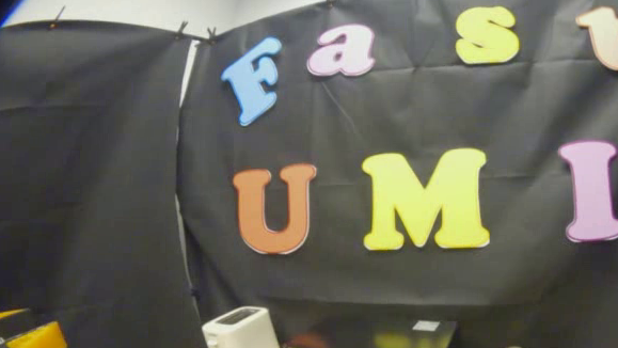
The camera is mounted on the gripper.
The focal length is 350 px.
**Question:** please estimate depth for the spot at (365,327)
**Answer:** 26.9 in.

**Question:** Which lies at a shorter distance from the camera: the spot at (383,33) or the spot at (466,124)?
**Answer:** The spot at (466,124).

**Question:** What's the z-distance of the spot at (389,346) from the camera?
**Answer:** 22.1 in.

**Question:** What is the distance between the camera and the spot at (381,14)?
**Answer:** 41.3 in.

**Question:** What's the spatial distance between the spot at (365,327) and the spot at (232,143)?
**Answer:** 33.6 in.

